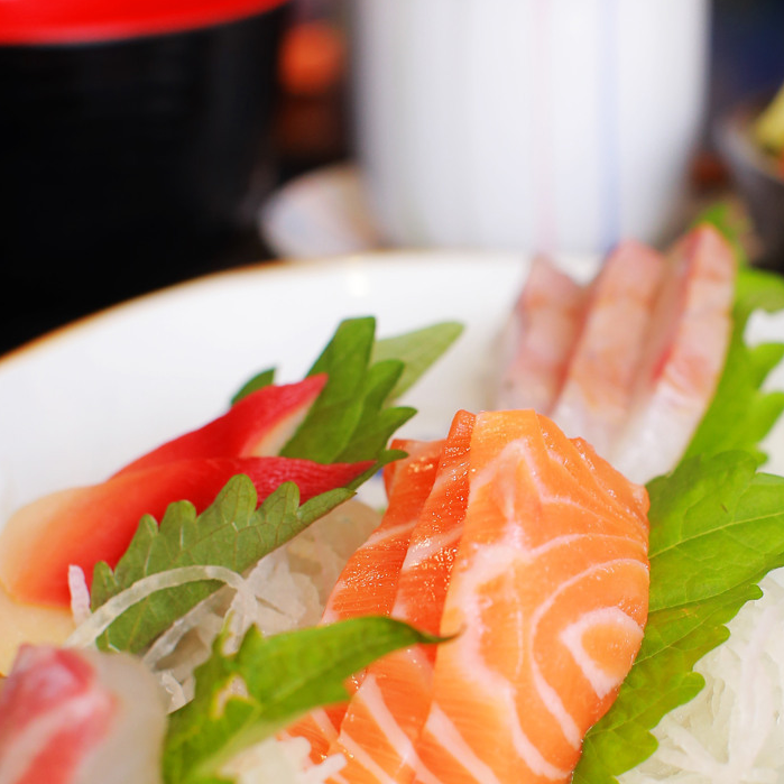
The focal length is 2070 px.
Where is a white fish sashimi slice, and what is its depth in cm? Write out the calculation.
Location: (680, 354)
Endpoints: (642, 483), (716, 228)
Size in pixels = √((716 − 642)² + (483 − 228)²) = 266 px
Actual size ≈ 4.3 cm
Distance = focal length × actual size / size in pixels = 2070 × 4.3 / 266 = 33.5 cm
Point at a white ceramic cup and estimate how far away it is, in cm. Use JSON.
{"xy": [527, 65], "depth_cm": 42.2}
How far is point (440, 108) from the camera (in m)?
0.430
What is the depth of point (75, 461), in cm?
35.0
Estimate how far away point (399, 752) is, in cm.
27.3
